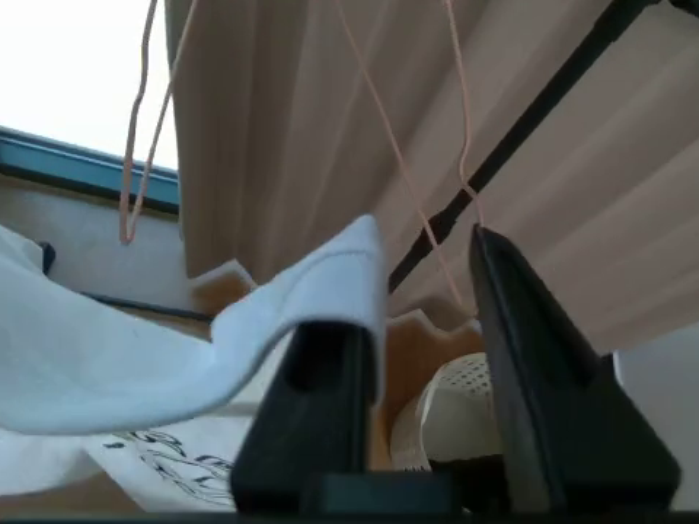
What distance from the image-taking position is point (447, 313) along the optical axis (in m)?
1.39

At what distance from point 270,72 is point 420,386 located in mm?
1008

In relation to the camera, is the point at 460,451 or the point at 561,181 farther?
the point at 460,451

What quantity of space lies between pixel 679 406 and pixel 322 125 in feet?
4.17

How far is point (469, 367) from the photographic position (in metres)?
1.18

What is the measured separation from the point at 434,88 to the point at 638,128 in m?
0.32

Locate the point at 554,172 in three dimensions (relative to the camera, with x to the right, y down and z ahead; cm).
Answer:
(35.9, -15.7, 79.0)

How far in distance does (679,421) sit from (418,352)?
0.77 metres

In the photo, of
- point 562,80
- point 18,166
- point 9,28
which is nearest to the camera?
point 562,80

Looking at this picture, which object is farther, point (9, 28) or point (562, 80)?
point (9, 28)

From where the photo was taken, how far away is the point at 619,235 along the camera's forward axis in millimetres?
927

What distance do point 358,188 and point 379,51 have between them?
327mm

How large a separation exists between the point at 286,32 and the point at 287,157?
9.61 inches

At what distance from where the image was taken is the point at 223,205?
3.417ft

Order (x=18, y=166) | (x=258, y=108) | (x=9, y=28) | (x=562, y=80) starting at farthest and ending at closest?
(x=18, y=166) → (x=9, y=28) → (x=258, y=108) → (x=562, y=80)

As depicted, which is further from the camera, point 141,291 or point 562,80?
point 141,291

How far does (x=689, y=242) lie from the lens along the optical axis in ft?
3.02

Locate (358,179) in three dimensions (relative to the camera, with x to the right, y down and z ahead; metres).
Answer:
(0.021, -0.158, 0.903)

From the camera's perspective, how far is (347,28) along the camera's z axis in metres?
0.59

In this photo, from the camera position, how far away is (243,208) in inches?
42.02

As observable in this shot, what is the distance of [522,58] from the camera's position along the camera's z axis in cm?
58.9

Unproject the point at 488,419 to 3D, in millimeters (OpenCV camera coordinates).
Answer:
(420, 476, 1375)

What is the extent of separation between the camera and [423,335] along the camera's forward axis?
4.816 feet
